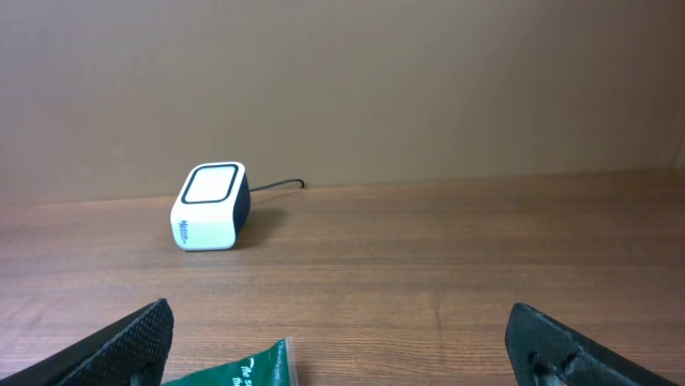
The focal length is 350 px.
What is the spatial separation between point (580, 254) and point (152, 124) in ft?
2.221

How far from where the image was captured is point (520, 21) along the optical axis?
50.6 centimetres

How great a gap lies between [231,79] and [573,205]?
561 mm

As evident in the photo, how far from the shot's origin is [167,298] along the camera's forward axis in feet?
1.306

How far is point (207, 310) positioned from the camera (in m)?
0.375

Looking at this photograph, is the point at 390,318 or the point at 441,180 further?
the point at 441,180

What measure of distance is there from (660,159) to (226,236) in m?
0.714

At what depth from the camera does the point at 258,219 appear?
0.553 meters

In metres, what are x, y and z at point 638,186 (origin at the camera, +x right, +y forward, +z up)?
(0.470, 0.540, 0.009)

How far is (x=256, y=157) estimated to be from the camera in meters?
0.629

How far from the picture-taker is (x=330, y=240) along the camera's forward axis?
1.566 feet

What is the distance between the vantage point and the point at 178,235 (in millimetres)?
473

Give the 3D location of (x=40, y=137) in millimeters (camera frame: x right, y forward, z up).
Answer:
(-557, 640, 100)

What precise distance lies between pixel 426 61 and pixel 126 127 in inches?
20.87

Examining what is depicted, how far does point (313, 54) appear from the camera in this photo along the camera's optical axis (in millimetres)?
544

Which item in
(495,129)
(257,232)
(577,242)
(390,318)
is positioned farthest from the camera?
(495,129)

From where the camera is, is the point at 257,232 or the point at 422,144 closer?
the point at 257,232
